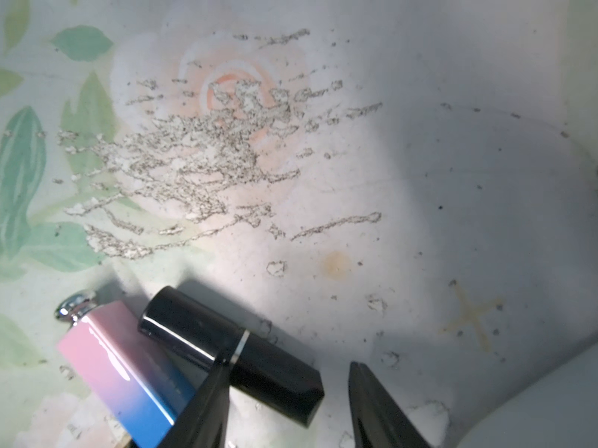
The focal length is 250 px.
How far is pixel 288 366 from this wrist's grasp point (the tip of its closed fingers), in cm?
0.7

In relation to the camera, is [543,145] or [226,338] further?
[543,145]

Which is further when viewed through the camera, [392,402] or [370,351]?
[370,351]

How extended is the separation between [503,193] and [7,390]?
242 millimetres

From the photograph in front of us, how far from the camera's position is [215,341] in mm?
97

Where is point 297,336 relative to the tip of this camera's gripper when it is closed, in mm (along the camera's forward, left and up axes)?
(19, -5, 6)

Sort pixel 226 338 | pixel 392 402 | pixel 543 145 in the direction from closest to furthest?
pixel 392 402 < pixel 226 338 < pixel 543 145

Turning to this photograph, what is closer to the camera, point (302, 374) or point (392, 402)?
point (392, 402)

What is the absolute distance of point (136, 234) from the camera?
11.0 centimetres

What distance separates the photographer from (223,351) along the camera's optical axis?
0.315 feet

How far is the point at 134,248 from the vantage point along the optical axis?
0.110 metres

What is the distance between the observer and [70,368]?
108 millimetres

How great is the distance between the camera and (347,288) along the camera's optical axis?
114 millimetres

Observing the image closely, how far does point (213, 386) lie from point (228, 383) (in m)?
0.014

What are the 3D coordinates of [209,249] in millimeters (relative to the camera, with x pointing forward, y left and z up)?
(112, 41, -11)

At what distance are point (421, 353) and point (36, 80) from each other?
210 mm

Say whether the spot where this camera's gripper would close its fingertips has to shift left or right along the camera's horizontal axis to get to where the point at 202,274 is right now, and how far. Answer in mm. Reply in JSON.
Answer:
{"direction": "left", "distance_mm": 38}

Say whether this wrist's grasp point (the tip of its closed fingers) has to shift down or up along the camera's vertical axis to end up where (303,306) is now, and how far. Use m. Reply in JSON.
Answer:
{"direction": "up", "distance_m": 0.018}

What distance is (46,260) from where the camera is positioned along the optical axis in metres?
0.108

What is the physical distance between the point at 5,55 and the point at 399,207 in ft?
0.629

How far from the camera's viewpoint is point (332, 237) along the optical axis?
11.5 centimetres

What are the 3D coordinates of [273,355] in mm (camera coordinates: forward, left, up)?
(100, 11, -50)

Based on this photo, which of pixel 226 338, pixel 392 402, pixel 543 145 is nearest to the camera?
pixel 392 402

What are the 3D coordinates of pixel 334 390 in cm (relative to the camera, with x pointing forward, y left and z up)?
(11.3, -1.6, -7.0)

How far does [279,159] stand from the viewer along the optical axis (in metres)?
0.114

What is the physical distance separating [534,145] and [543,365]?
0.092m

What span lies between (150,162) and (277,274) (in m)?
0.075
